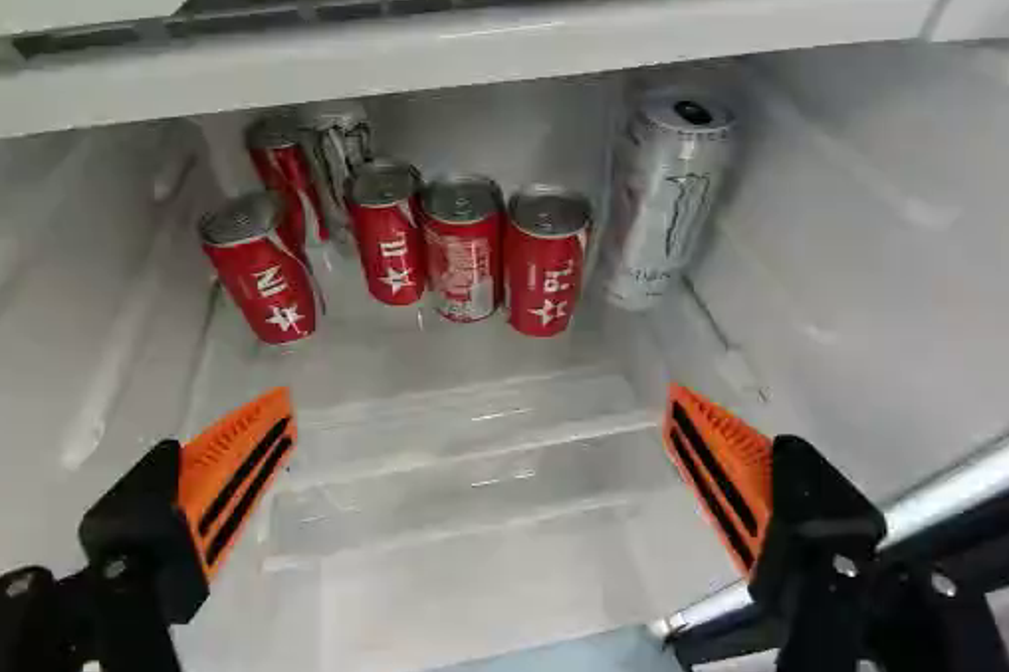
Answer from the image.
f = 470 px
Question: With 12 o'clock as straight ahead, which is closer to the direction of the end red can near [264, 274] for a viewer in front of the camera looking back at it: 9 o'clock or 3 o'clock?
Answer: 3 o'clock

Question: If a cover slid in from the right edge of the image, would the end red can near [264, 274] be hidden after or before the silver can near [674, 151]?
Answer: after

Question: If you ran np.fliplr on the photo, which side would the silver can near [674, 151] appear on, right or left?
Answer: left

